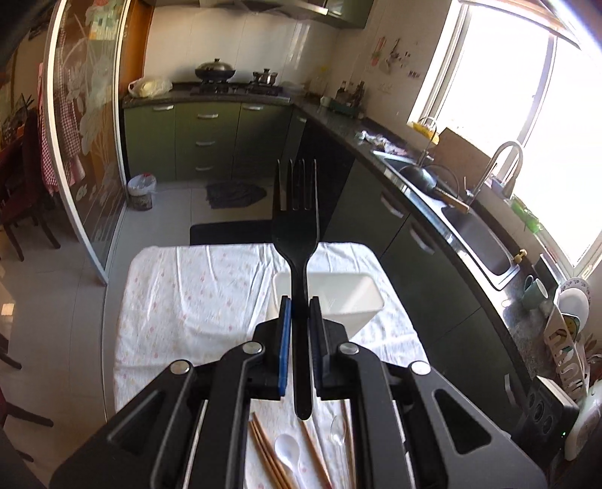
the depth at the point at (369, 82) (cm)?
145.4
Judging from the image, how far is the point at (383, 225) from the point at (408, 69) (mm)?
1242
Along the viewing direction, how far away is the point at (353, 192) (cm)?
104.4
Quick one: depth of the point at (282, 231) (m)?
0.122
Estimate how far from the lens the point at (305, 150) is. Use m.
1.437
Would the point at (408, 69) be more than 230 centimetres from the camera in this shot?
no
